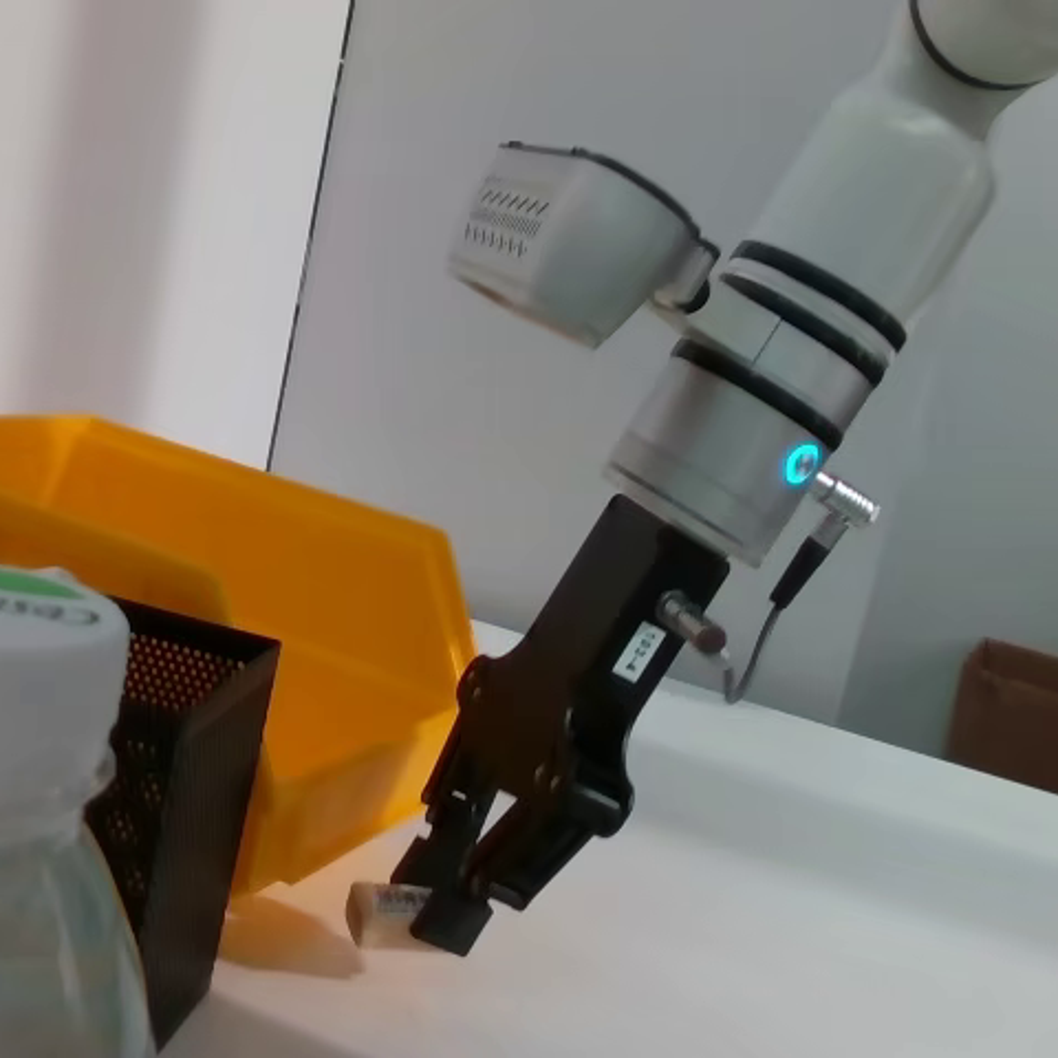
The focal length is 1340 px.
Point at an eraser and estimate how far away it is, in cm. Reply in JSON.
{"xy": [380, 909], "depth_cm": 40.8}
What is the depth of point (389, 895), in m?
0.412
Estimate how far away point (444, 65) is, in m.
0.838
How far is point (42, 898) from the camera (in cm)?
15.2
